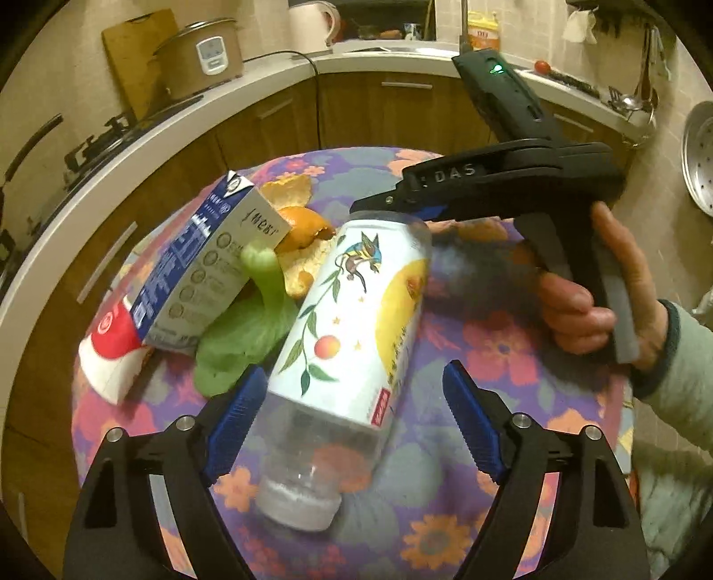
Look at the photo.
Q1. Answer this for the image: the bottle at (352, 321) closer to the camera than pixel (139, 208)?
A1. yes

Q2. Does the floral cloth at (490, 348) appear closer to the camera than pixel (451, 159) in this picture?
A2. no

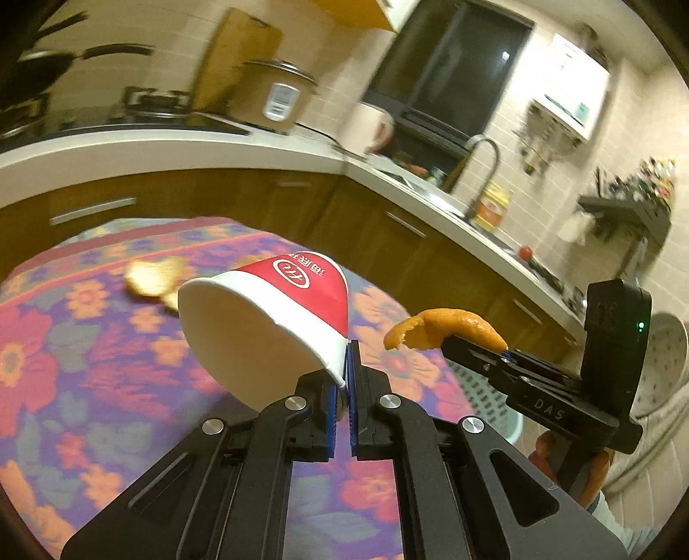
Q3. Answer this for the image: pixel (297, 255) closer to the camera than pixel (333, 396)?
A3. no

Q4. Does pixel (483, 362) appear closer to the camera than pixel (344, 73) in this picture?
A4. yes

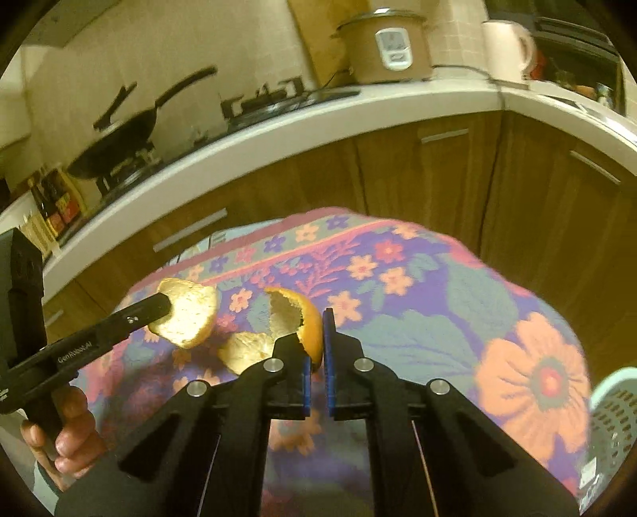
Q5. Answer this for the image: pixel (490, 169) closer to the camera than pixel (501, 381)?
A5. no

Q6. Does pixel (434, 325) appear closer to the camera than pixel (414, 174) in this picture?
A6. yes

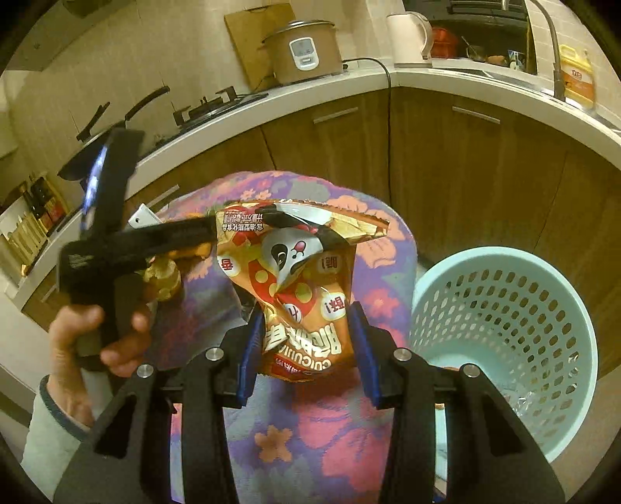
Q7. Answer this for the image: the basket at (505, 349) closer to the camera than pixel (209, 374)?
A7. no

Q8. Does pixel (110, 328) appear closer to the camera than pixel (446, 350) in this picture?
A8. yes

